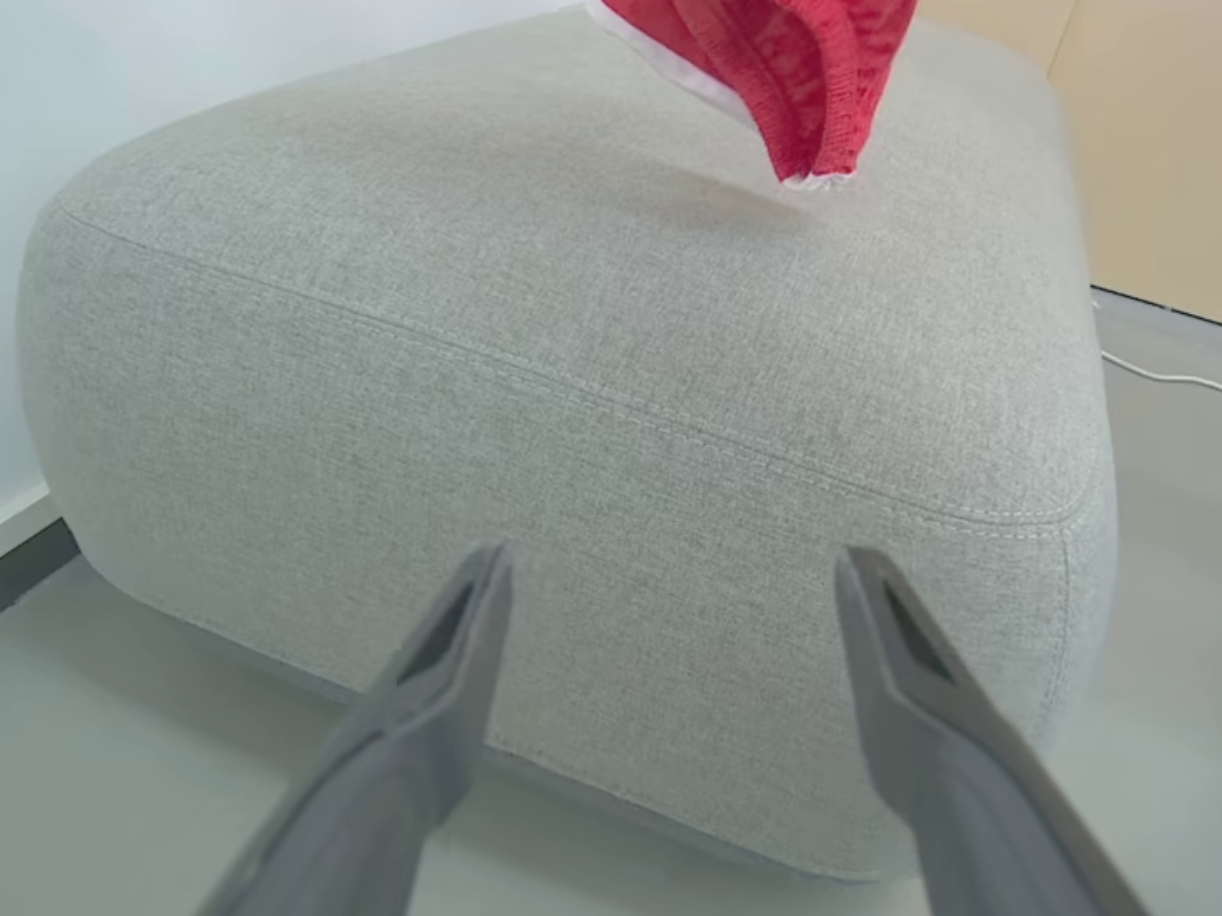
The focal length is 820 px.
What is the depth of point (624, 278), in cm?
34.9
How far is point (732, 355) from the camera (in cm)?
33.3
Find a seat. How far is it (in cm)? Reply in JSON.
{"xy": [600, 342], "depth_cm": 33.2}
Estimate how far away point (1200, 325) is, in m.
1.325
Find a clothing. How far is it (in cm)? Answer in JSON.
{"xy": [777, 7], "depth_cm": 32.0}
